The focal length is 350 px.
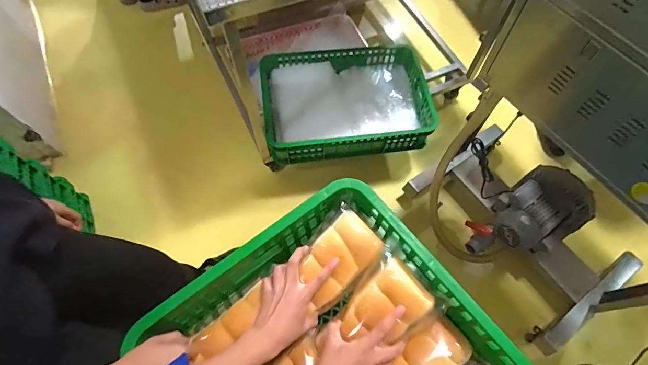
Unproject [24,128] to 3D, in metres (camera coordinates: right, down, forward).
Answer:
(-1.069, -0.192, 1.326)

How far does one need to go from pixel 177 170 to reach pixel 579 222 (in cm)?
156.6

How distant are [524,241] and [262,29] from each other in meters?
1.406

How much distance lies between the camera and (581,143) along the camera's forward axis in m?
1.103

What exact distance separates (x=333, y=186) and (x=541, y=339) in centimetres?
109.3

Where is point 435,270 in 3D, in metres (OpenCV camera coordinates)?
(0.167, 0.131, 0.511)

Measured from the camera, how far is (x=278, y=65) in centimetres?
140.0

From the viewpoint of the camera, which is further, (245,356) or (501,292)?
(501,292)

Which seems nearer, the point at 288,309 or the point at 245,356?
the point at 245,356

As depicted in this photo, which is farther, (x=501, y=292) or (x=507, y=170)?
(x=507, y=170)

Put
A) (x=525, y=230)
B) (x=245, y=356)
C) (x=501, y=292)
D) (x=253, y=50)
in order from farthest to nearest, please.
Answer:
(x=253, y=50) > (x=501, y=292) > (x=525, y=230) > (x=245, y=356)

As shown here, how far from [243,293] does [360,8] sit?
1.717 metres

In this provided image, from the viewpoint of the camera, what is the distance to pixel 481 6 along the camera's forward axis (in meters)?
2.403

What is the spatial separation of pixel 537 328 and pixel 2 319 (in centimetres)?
139.0

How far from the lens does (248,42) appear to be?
1655 mm

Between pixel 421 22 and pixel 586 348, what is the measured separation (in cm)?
157.0

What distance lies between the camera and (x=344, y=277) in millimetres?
547

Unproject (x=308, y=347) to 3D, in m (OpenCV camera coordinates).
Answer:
(-0.023, 0.254, 0.535)

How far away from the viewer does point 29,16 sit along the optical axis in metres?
1.666

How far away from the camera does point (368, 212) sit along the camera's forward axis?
0.594 meters

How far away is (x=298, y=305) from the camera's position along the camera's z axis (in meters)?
0.498

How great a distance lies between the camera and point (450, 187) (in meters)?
1.406

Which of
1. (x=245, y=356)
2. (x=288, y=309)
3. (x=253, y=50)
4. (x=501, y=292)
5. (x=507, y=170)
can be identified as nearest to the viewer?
(x=245, y=356)
